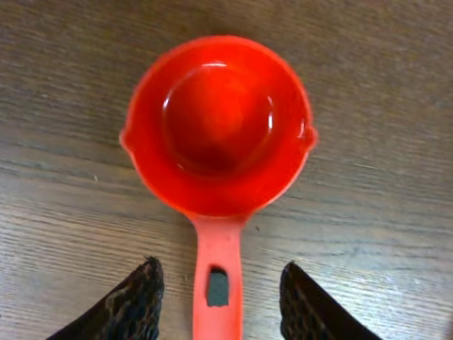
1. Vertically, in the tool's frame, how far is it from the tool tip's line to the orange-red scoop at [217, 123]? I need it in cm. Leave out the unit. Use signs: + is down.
-3.5
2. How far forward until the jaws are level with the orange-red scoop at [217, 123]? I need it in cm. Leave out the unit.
4.9
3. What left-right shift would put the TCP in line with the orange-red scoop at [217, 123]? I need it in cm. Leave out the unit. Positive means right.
-0.3
